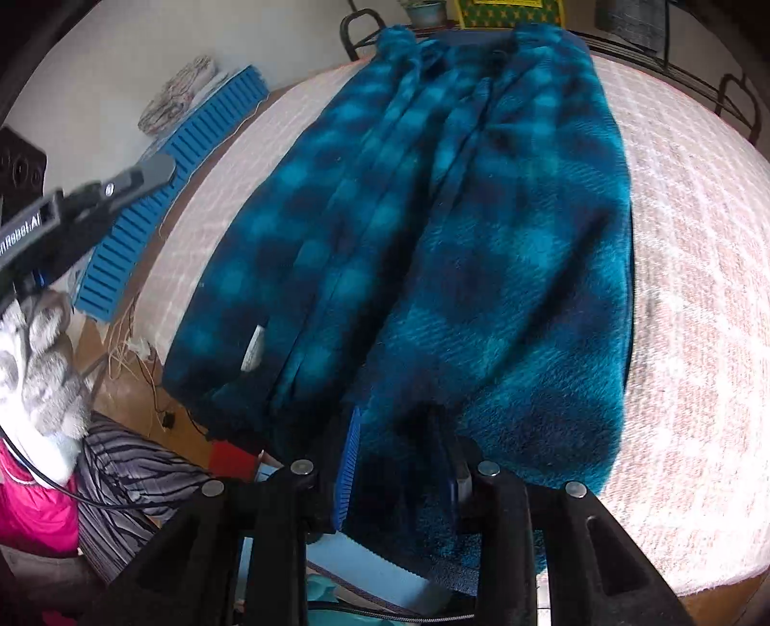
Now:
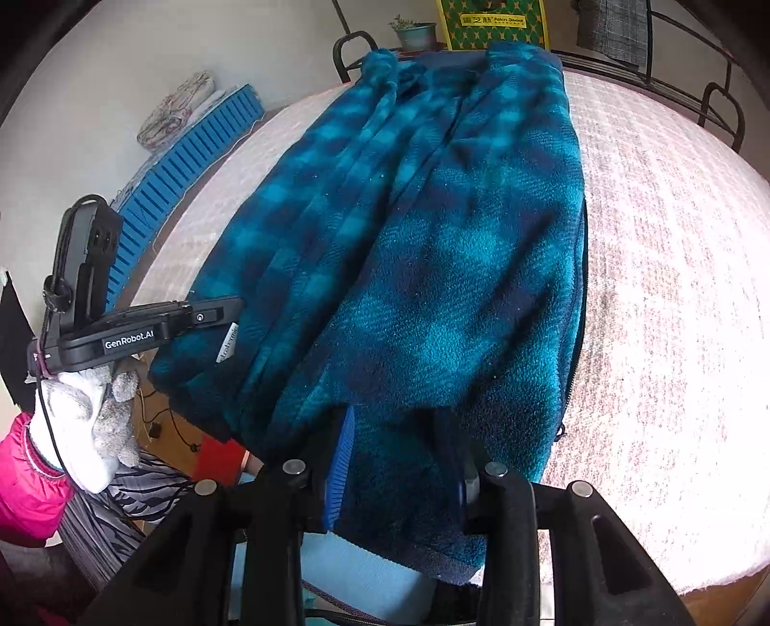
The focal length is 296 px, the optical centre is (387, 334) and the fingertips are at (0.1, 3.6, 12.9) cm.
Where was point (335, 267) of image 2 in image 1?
[371, 262]
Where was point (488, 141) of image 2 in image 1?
[528, 128]
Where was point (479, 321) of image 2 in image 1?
[541, 333]
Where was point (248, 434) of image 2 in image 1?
[285, 449]
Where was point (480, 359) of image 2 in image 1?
[543, 377]
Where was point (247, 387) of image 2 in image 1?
[279, 396]
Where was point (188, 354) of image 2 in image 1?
[206, 356]
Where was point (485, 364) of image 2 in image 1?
[549, 379]
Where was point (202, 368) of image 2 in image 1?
[226, 375]
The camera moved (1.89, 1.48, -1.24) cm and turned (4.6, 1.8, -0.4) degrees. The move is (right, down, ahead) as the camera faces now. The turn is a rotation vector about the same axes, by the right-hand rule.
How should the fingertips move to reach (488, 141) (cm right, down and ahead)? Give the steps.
In image 1: (528, 128)
Lens distortion: too large to triangulate
Depth ≈ 16.4 cm
Right of the camera ≈ 6.9 cm
Down from the camera ≈ -13.3 cm
From the fingertips = (right, down, depth) - fingertips = (6.9, -13.3, 16.4) - (0.1, 3.6, 12.9) = (6.8, -16.9, 3.5) cm
Between the fingers? no
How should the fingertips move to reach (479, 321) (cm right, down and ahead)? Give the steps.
In image 1: (541, 333)
Lens distortion: too large to triangulate
Depth ≈ 11.9 cm
Right of the camera = (x - centre x) * depth / focal length = (479 - 387) * 11.9 / 296 = 3.7 cm
Down from the camera = (y - centre y) * depth / focal length = (321 - 334) * 11.9 / 296 = -0.5 cm
From the fingertips = (right, down, depth) - fingertips = (3.7, -0.5, 11.9) - (0.1, 3.6, 12.9) = (3.6, -4.1, -1.0) cm
Between the fingers? no
